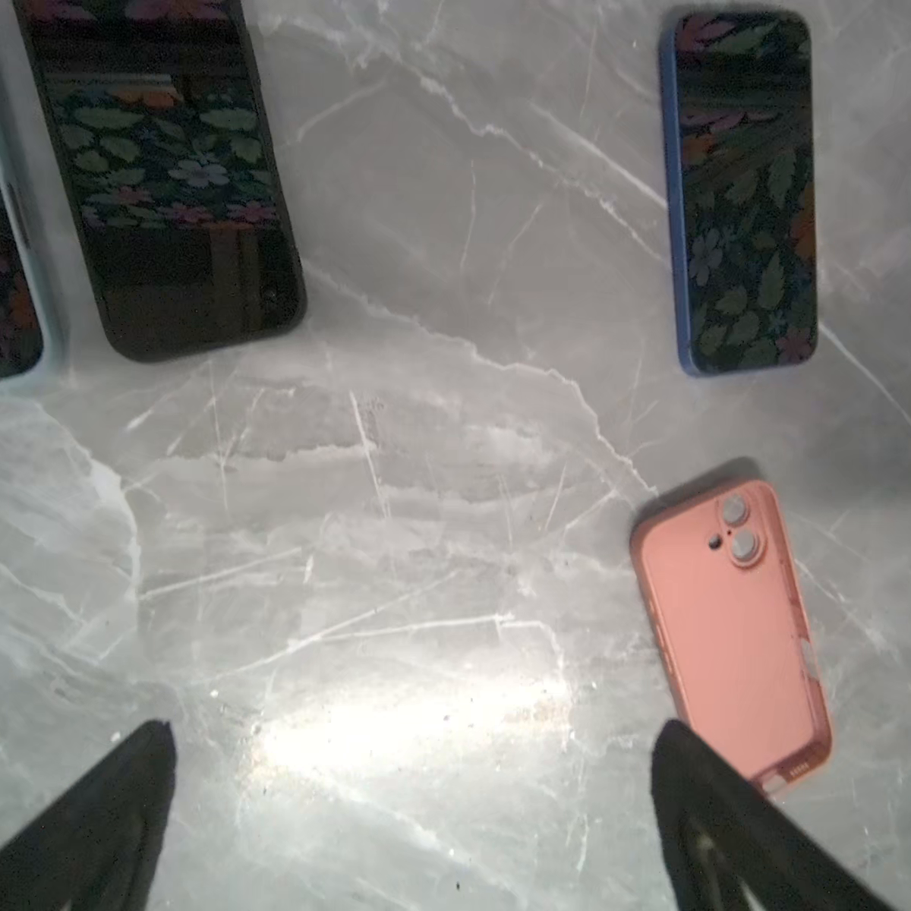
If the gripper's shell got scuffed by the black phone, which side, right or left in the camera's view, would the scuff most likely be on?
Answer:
left
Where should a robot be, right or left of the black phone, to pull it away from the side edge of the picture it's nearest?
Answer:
right
